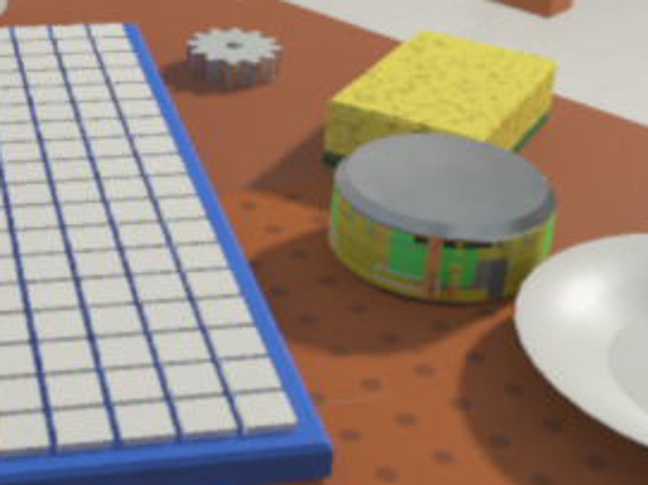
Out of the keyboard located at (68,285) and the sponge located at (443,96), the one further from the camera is the sponge.
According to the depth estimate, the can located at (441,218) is 0.524m from the camera.
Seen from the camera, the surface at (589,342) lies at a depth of 0.511m.
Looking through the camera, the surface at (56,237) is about 0.524m away.
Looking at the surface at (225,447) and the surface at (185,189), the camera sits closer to the surface at (225,447).
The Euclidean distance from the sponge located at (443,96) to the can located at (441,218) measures 0.123m.
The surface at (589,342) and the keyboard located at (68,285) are 0.184m apart.
